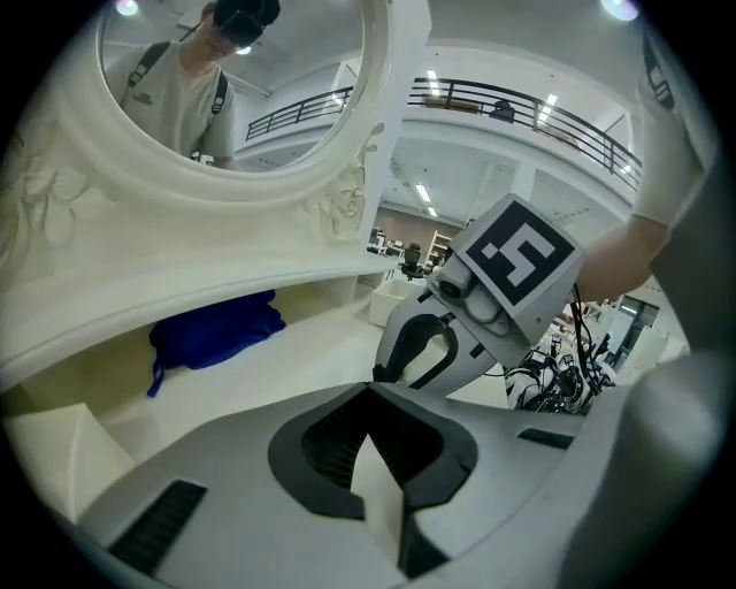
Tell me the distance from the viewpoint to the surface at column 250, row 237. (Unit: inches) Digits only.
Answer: 8.3
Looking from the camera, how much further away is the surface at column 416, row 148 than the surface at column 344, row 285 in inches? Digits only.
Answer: 79.2
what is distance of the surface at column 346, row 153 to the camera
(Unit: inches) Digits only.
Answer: 11.2
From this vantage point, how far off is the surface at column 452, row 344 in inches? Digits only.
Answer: 5.2
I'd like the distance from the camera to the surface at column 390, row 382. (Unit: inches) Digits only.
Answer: 6.0
